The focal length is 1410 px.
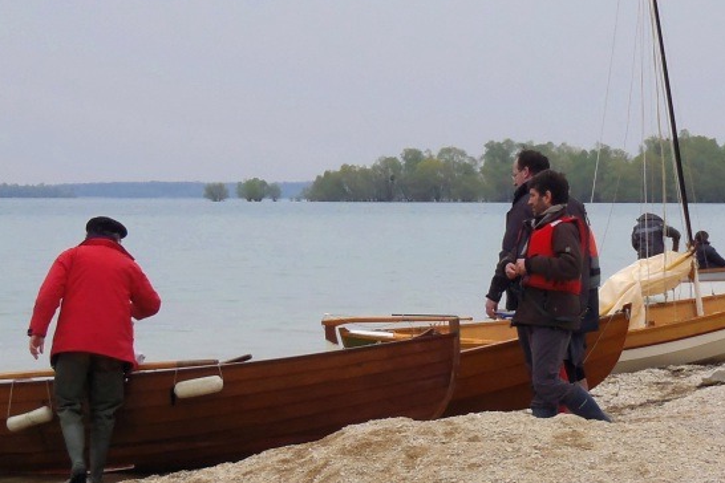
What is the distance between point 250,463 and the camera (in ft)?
30.1

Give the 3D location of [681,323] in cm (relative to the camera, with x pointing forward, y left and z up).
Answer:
(1645, -376, -96)

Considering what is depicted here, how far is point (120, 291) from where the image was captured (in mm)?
9900

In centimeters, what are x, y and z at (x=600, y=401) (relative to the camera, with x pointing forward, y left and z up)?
(1378, -235, -158)

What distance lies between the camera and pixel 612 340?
41.3 feet

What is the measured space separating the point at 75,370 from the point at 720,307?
10.5 meters

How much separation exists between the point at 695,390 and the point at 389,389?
4.83m

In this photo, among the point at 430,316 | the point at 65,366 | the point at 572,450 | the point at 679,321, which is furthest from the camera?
the point at 679,321

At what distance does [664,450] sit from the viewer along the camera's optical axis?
8.18m

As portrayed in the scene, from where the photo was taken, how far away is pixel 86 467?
10.3 m

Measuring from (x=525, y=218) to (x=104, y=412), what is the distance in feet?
10.8

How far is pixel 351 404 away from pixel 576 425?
8.48 ft

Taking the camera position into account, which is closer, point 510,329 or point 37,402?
point 37,402

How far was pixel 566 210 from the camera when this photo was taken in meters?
9.01

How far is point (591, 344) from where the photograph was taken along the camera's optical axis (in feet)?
40.9

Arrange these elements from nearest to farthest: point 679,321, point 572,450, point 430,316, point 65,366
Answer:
point 572,450 < point 65,366 < point 430,316 < point 679,321

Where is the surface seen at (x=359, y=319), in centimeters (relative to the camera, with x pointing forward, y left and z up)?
(1358, 3, -75)

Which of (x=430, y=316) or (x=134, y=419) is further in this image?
(x=430, y=316)

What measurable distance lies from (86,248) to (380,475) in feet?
9.56

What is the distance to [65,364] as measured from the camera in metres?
9.95

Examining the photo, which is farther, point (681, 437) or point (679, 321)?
point (679, 321)

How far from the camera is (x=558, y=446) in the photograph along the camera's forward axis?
8160 millimetres

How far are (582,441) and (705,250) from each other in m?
14.9
